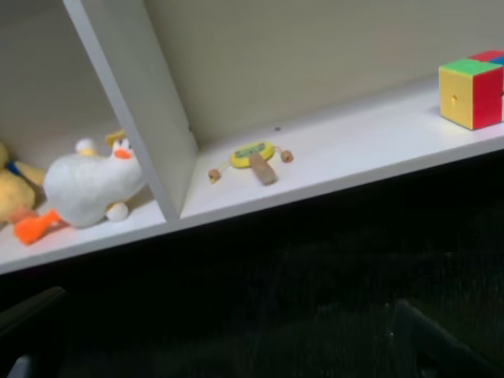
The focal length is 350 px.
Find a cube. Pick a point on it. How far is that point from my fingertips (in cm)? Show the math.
Where the fingertips would meet: pixel (236, 297), depth ≈ 9.9 cm
Cube: pixel (484, 89), depth ≈ 28.2 cm
Ahead = object depth - fingertip depth = 28.2 - 9.9 = 18.3 cm
Right of the fingertips ≈ 20.5 cm
Down from the fingertips ≈ -11.5 cm
Distance = sqrt(ahead^2 + right^2 + down^2) = sqrt(18.3^2 + 20.5^2 + (-11.5)^2) = 29.8 cm
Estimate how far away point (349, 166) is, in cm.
31.3
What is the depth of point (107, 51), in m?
0.265
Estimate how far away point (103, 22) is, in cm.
27.3
